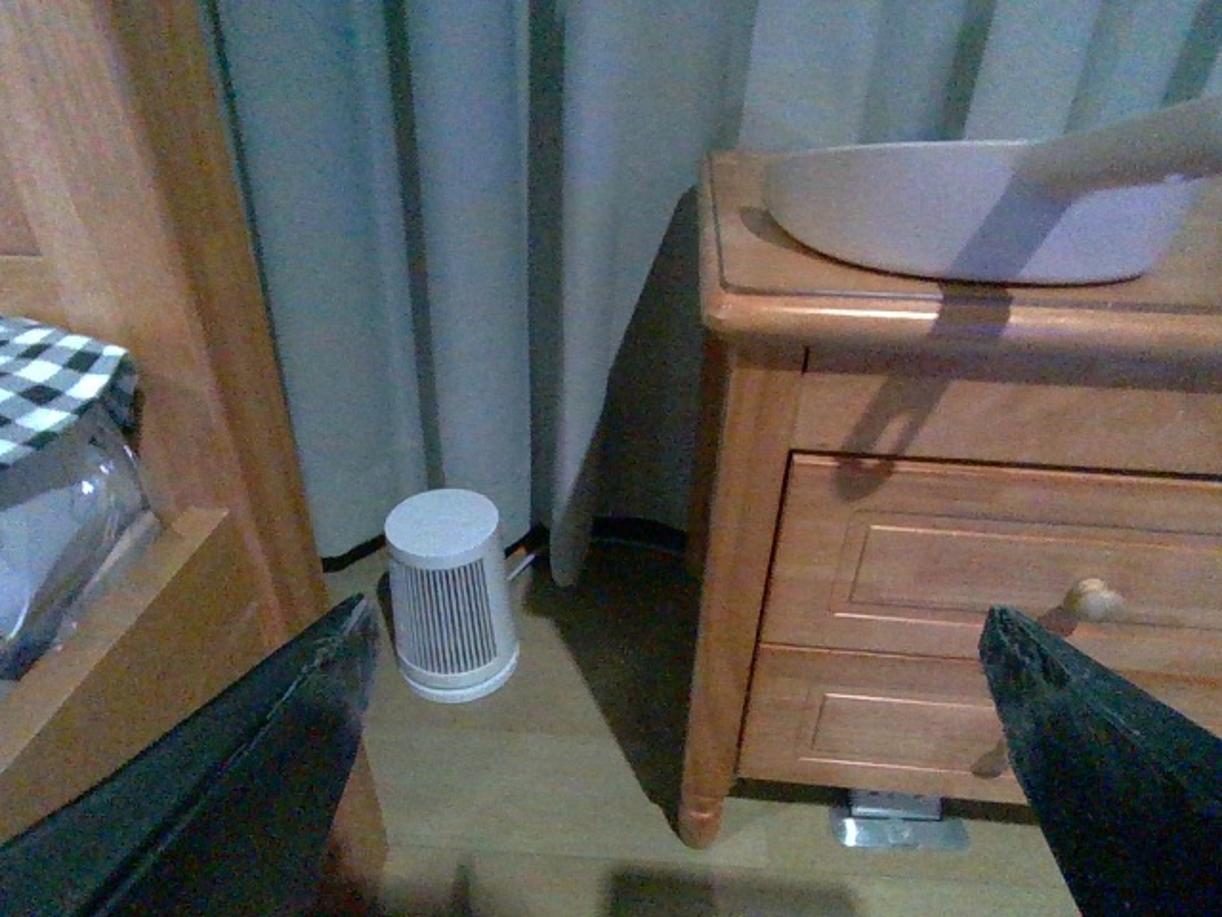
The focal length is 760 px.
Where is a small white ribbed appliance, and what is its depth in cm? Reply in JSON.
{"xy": [455, 639], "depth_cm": 76.6}
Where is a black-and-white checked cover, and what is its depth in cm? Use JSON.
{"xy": [58, 373], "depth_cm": 30.0}
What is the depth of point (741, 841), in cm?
64.4
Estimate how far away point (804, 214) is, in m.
0.421
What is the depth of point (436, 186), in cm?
69.4
